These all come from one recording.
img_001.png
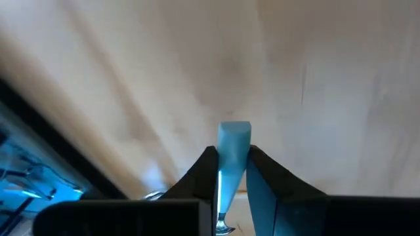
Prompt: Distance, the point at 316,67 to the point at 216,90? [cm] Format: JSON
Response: {"answer_cm": 4.2}

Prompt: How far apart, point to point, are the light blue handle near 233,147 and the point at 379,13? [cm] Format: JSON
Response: {"answer_cm": 6.5}

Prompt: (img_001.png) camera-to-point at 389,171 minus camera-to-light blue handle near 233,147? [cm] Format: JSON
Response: {"answer_cm": 2.3}

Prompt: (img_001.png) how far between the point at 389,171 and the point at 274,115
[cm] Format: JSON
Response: {"answer_cm": 7.1}

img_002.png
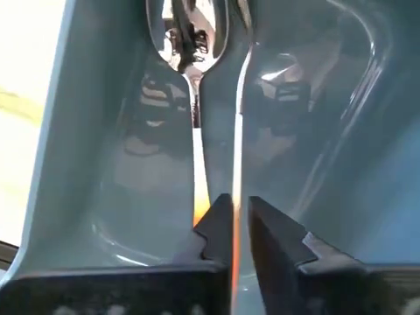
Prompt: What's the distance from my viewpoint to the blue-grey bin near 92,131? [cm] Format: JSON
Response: {"answer_cm": 13.1}

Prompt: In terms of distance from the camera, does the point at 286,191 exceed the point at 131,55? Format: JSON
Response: {"answer": true}

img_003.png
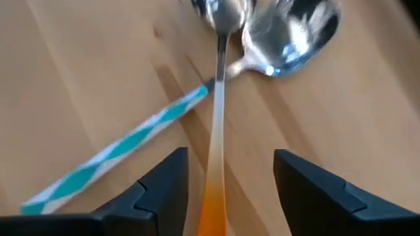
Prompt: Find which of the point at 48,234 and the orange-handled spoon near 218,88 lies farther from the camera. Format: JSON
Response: {"answer": "orange-handled spoon near 218,88"}

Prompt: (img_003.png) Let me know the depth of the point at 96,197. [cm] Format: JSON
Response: {"answer_cm": 12.9}

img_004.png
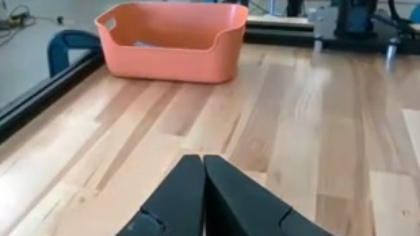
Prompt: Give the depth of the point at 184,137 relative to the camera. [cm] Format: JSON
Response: {"answer_cm": 46.7}

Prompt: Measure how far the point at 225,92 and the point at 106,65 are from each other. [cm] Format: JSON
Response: {"answer_cm": 20.0}

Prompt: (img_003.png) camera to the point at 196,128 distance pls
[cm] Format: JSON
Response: {"answer_cm": 13.4}

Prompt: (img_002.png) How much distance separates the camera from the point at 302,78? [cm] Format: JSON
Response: {"answer_cm": 14.0}

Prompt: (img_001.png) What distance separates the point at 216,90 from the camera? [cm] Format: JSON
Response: {"answer_cm": 9.8}

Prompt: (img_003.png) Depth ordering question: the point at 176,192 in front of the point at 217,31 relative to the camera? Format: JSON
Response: {"answer": true}

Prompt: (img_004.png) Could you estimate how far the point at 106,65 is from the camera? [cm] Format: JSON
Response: {"answer_cm": 65.1}

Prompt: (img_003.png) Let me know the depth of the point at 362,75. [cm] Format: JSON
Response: {"answer_cm": 14.1}

